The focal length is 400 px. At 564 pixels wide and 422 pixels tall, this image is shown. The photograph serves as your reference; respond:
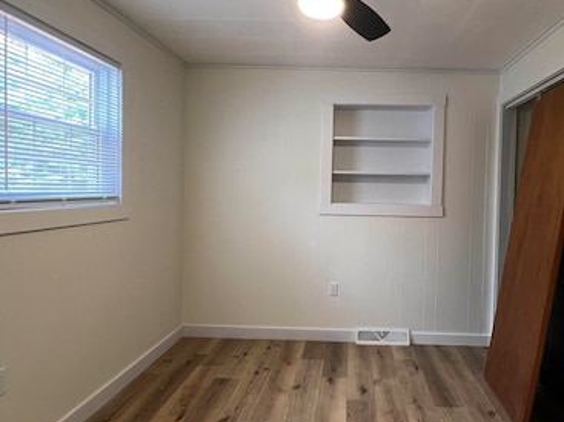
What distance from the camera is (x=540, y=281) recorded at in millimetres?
2167

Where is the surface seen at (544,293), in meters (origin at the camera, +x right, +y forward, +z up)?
(1.53, 2.10, -0.48)

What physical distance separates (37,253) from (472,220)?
3013 mm

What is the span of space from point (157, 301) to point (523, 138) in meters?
3.26

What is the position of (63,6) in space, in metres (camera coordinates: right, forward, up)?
(-1.06, 2.17, 1.03)

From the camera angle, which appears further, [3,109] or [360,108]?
[360,108]

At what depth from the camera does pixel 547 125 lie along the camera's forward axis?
228 cm

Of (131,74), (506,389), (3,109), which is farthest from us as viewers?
(131,74)

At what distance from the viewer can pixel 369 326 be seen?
11.3 ft

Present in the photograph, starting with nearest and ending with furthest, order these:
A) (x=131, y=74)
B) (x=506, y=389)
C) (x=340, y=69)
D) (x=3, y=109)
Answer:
(x=3, y=109) → (x=506, y=389) → (x=131, y=74) → (x=340, y=69)

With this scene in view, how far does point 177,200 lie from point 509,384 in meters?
2.85

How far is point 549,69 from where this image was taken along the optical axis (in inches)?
87.0

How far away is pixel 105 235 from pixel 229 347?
1.47m

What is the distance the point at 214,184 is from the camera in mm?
3620

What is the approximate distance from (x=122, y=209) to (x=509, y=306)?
2646 millimetres

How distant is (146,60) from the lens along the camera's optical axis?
298cm

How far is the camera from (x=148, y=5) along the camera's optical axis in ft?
7.99

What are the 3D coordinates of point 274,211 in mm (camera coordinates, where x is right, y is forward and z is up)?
(-30, 3545, 7)

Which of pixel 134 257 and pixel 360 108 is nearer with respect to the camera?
pixel 134 257

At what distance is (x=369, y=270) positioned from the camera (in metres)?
3.42

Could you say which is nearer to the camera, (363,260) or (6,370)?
(6,370)

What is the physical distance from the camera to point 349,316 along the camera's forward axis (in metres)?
3.47

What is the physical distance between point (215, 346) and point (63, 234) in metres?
1.71
